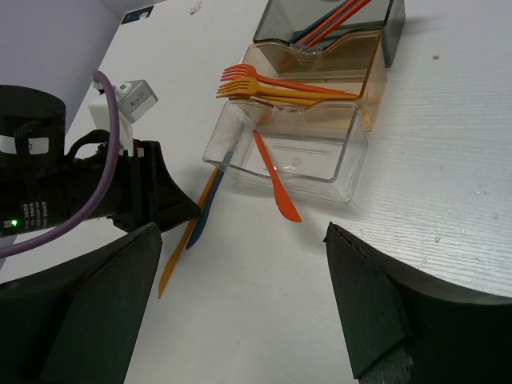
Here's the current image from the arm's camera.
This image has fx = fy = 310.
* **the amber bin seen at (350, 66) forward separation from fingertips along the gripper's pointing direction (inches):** 10.3
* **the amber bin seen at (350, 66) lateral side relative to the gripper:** right
